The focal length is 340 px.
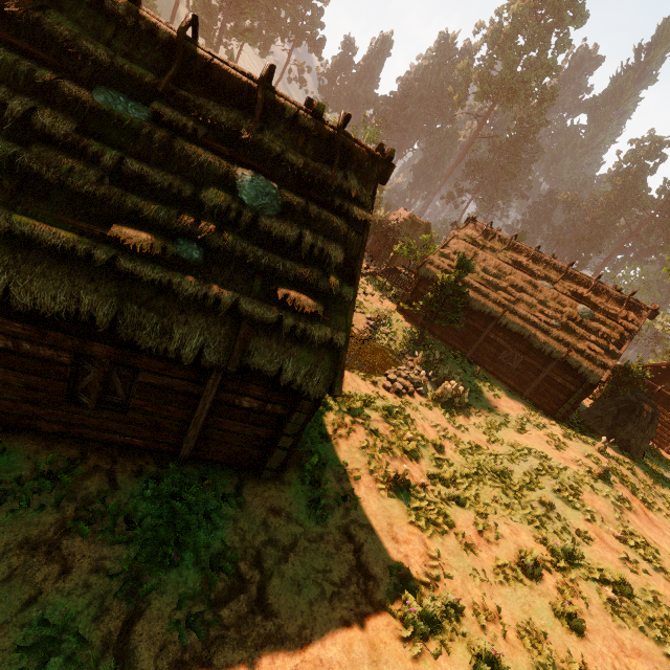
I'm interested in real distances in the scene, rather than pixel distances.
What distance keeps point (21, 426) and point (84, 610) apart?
379 cm

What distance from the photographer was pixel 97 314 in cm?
545

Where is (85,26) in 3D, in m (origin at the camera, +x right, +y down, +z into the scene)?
(-4.67, -5.76, 6.26)

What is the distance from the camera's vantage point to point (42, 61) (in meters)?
5.83

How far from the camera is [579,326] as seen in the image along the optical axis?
1980 centimetres

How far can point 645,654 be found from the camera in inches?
270

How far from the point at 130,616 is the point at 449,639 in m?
5.36

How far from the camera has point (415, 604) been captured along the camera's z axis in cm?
623

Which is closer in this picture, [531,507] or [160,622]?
[160,622]

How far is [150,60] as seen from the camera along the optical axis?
6.68 meters

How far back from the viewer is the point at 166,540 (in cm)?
601

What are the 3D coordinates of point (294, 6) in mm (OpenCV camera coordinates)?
(-6730, -54801, 55938)

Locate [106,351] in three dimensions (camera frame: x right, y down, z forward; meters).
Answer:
(-4.18, 0.30, 6.12)

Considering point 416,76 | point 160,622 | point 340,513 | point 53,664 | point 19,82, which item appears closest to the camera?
point 53,664

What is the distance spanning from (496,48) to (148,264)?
84.2 metres

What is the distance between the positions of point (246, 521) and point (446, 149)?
281 ft

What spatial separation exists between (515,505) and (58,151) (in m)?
14.4

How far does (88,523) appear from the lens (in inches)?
227

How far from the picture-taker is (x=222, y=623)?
5492 mm

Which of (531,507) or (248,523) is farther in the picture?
(531,507)

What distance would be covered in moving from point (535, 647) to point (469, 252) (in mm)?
21308

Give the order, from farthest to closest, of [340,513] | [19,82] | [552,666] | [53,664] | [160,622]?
[340,513] > [552,666] > [19,82] > [160,622] > [53,664]

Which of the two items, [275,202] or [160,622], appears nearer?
[160,622]
